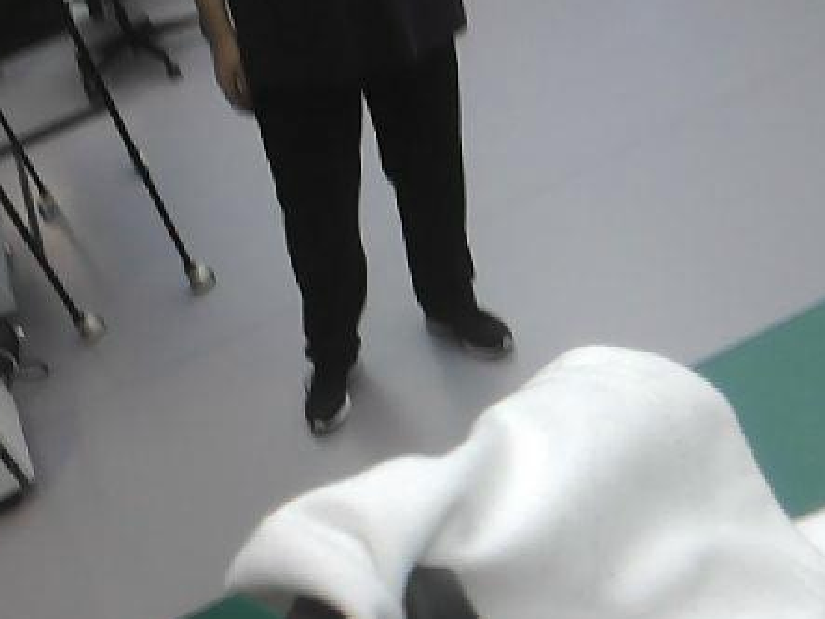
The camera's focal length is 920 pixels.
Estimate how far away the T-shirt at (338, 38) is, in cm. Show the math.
Physical span ≈ 36.3 cm
Opposite edges: (239, 38), (451, 38)
Apparent span = 451 - 239 = 212 px
Distance = focal length * physical span / apparent span = 920 * 36.3 / 212 = 157.5 cm
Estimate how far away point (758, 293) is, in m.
2.02
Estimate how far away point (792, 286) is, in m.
2.01
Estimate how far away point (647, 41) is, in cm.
303.3
